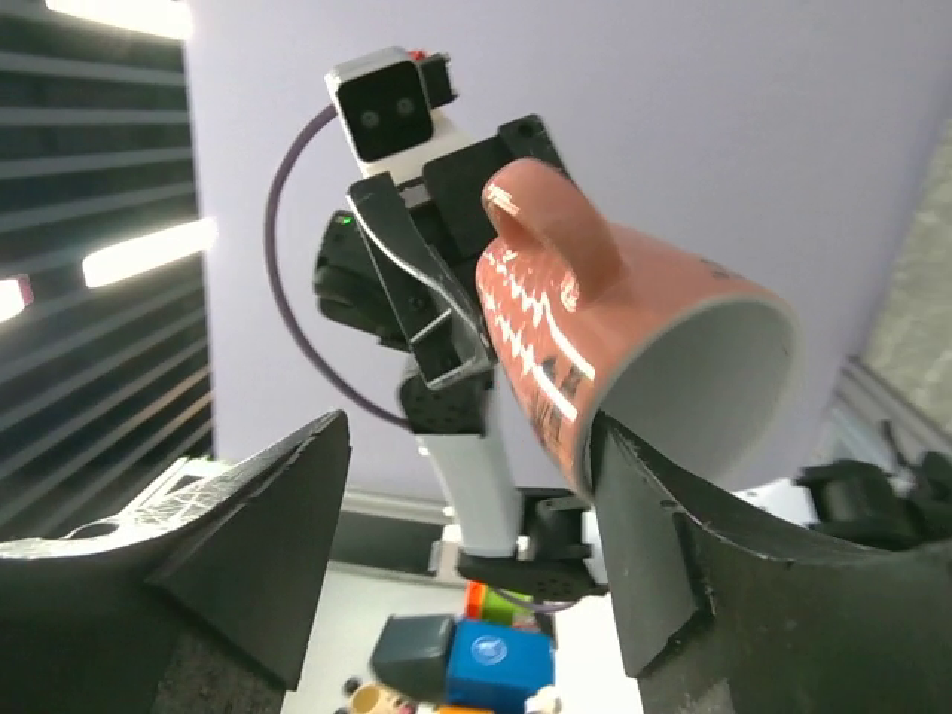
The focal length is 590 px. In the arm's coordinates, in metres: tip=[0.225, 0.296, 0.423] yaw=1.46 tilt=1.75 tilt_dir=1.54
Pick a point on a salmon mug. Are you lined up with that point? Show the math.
Salmon mug: at (613, 320)
Going straight down, the gripper lands at: (543, 439)
Offset right in the image ≈ 0.015 m
Offset up in the image ≈ -0.030 m (as if seen from straight overhead; perspective puts the point's pixel above the landing spot)
Image right, in the arm's axes = (cos(yaw), sin(yaw)) = (cos(1.46), sin(1.46)) = (0.111, 0.994)
Image up, in the arm's axes = (-sin(yaw), cos(yaw)) = (-0.994, 0.111)
Move = offset right * image right + offset up * image up = 0.015 * (0.111, 0.994) + (-0.030) * (-0.994, 0.111) = (0.031, 0.012) m
Target = tip + move = (0.225, 0.296) + (0.031, 0.012) = (0.256, 0.308) m
Length of the move = sqrt(0.031^2 + 0.012^2) = 0.033 m
Lined up (within 0.02 m)? 0.033 >= 0.02, so no
